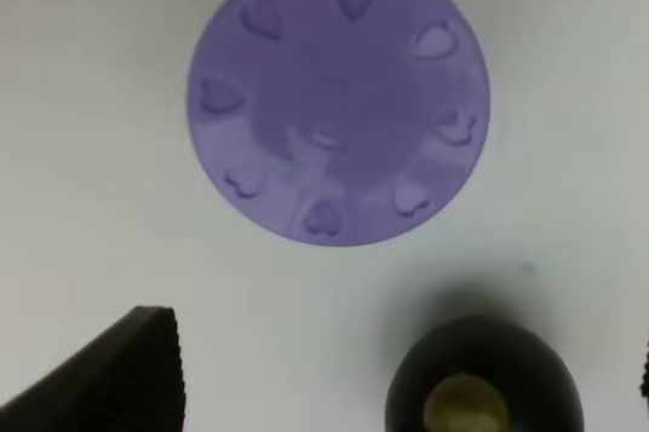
the mangosteen L/R - right
